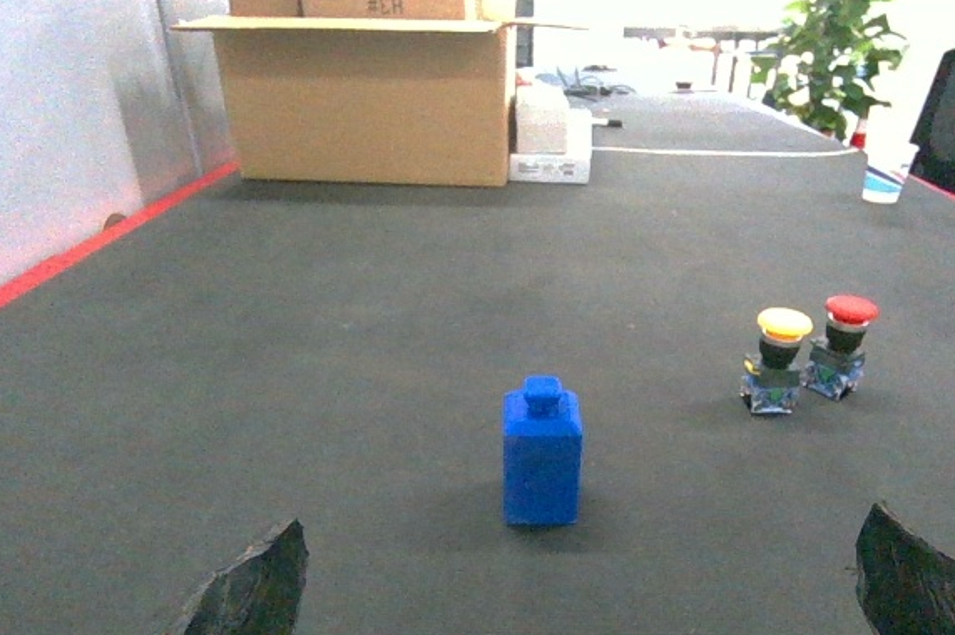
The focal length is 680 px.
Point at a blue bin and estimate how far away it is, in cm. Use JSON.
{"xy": [544, 420], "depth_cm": 38.9}
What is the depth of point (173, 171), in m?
1.086
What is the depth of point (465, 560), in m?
0.394
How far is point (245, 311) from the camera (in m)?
0.693
